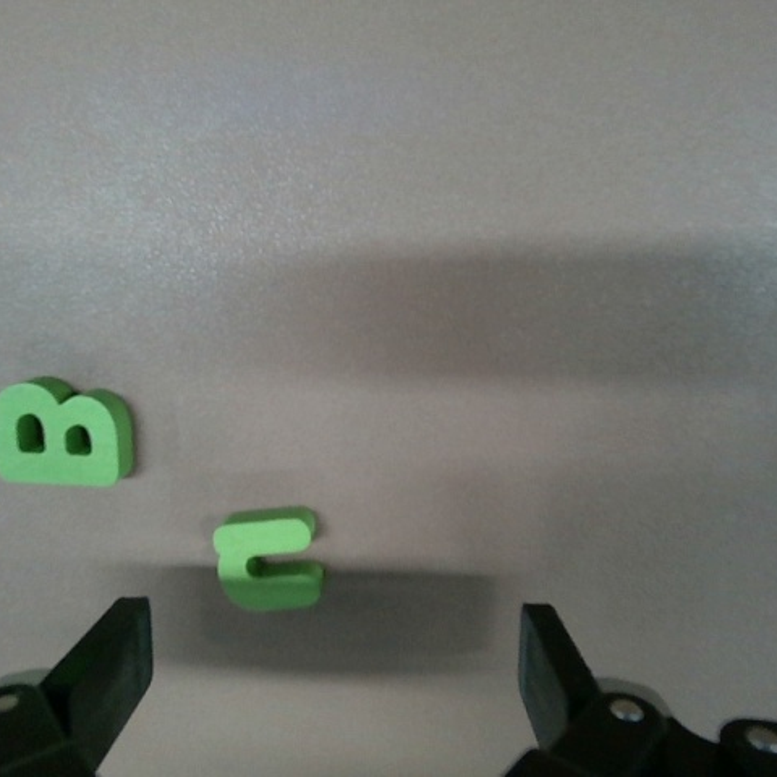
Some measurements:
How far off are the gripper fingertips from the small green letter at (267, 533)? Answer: approx 4 centimetres
